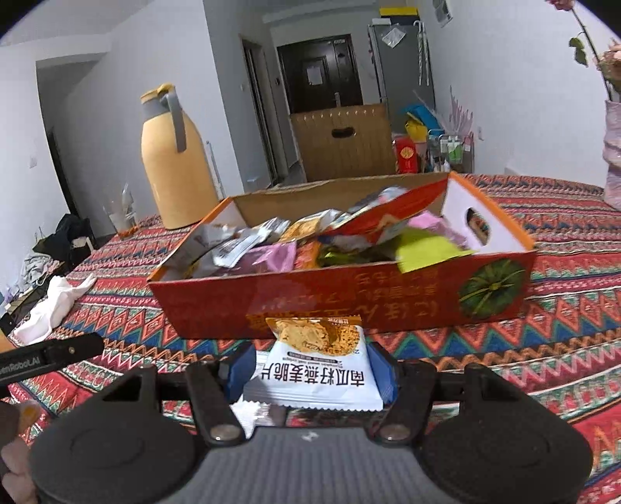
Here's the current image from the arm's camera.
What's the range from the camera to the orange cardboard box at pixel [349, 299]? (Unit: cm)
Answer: 21
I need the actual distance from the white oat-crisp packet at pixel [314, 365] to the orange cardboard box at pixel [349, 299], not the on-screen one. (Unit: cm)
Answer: 9
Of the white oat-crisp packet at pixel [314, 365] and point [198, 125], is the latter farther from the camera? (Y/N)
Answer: Y
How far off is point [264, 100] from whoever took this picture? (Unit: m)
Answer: 3.27
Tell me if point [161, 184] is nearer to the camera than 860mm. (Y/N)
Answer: Y
